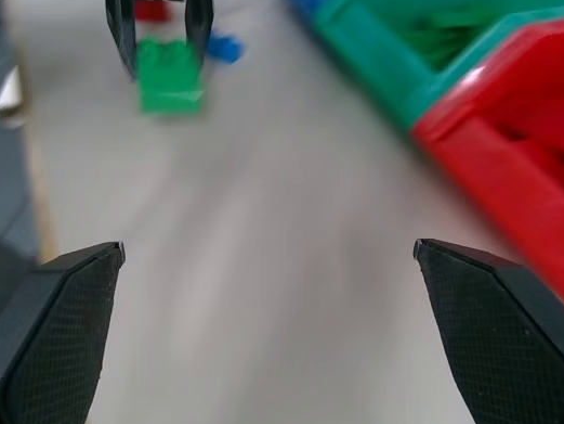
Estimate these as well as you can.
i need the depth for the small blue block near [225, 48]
approx. 0.293 metres
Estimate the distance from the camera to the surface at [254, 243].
approx. 0.199 metres
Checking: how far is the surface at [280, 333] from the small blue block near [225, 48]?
approx. 0.206 metres
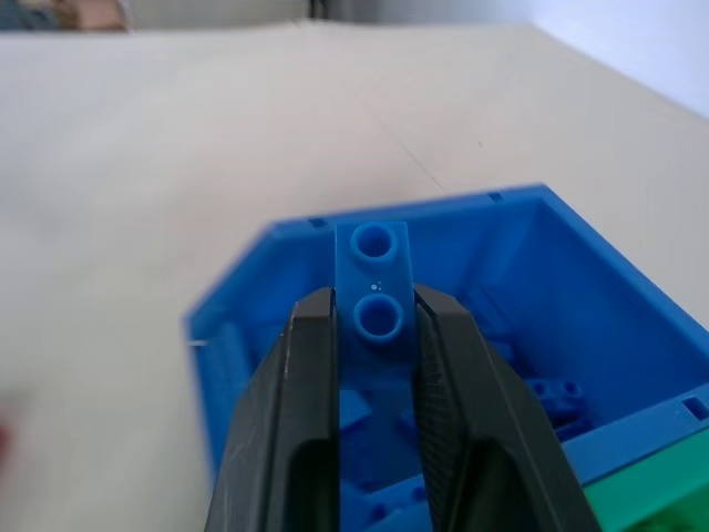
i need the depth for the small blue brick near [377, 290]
approx. 0.087 metres
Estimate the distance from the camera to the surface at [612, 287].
approx. 0.174 metres
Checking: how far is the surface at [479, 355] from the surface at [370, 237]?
approx. 0.037 metres
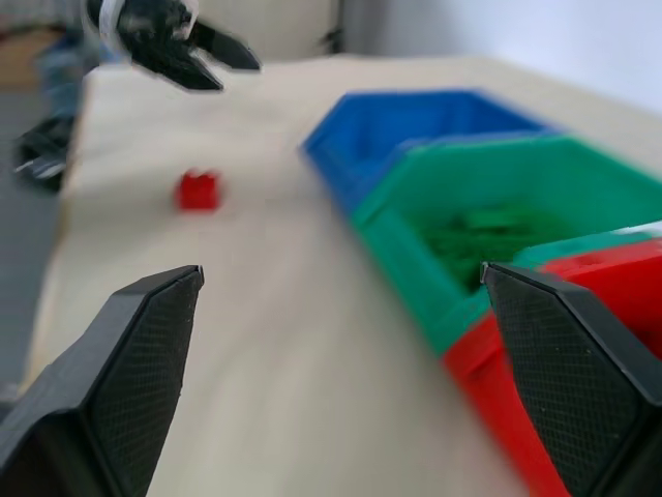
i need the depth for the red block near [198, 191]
approx. 0.317 metres
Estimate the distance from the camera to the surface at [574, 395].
approx. 0.068 metres
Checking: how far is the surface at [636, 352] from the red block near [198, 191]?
approx. 0.300 metres
